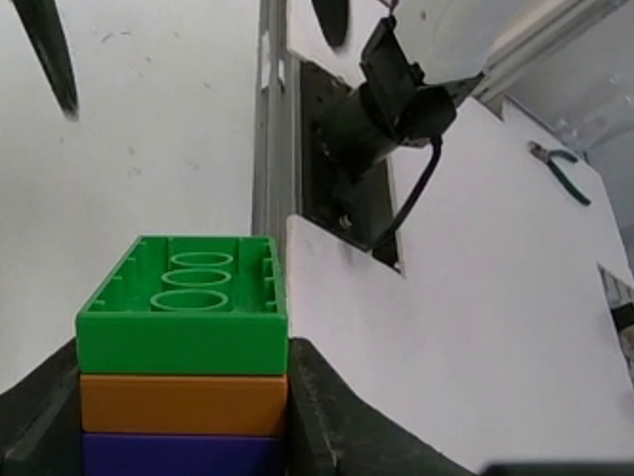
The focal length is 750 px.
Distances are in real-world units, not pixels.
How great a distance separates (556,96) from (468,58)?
605mm

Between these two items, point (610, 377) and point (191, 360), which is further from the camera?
point (610, 377)

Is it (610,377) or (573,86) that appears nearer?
(610,377)

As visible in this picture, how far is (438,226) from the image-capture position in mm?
756

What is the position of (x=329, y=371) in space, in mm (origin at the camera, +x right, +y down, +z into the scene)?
(2, 21, 121)

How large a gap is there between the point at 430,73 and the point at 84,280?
28.9 centimetres

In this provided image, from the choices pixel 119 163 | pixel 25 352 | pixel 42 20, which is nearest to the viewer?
pixel 42 20

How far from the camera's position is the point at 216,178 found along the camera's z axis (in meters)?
0.566

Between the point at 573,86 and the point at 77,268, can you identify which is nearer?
the point at 77,268

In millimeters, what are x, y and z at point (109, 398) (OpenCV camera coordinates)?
(-32, 24, 111)

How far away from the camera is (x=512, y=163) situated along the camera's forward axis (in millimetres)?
966

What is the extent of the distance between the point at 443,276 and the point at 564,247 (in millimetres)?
290

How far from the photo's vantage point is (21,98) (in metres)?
0.468

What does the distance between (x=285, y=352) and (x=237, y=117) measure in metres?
0.527

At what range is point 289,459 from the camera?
119 mm

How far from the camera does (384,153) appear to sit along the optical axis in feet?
2.146

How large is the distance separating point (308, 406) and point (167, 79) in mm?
514

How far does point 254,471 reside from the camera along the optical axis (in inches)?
4.53

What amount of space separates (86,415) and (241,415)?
24 mm

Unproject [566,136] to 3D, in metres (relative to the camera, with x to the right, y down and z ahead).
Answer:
(0.354, -0.144, 1.136)

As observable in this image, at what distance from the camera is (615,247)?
107.0cm

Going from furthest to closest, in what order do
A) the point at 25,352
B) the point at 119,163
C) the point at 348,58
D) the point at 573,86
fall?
1. the point at 573,86
2. the point at 348,58
3. the point at 119,163
4. the point at 25,352

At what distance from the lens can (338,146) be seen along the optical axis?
65.5 cm
